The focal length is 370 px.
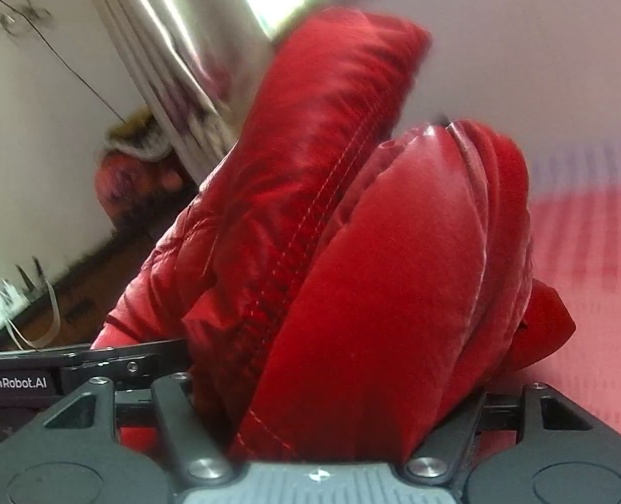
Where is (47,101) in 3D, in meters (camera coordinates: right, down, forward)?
(-1.031, -0.603, 1.112)

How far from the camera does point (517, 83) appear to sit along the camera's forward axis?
0.36 metres

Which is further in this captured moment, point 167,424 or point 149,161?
point 149,161

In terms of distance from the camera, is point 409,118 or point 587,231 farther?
point 409,118

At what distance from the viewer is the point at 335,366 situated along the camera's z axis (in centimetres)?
6.2

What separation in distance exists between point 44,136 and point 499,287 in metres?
1.57

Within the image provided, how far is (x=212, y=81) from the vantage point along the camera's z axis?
2.246 feet

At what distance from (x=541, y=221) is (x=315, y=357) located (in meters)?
0.29

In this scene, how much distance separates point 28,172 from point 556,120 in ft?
5.20

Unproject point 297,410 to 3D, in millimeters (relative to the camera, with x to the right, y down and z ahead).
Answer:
(-2, 28, 62)

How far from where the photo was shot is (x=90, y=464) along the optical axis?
0.05m

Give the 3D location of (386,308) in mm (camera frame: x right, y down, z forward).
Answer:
(13, 9, 61)

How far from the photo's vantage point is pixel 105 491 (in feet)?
0.14

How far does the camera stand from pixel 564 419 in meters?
0.07

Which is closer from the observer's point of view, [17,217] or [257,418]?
[257,418]

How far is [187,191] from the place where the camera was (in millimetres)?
959

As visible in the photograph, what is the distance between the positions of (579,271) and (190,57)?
72.8cm

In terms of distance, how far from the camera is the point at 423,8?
0.40 meters

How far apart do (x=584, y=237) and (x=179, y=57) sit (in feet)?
2.37

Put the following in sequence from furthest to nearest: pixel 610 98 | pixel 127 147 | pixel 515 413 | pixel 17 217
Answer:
pixel 17 217 > pixel 127 147 > pixel 610 98 > pixel 515 413

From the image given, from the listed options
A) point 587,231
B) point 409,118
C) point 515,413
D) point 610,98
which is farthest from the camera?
point 409,118

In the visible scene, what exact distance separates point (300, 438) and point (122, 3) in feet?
3.00

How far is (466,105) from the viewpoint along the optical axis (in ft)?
1.43
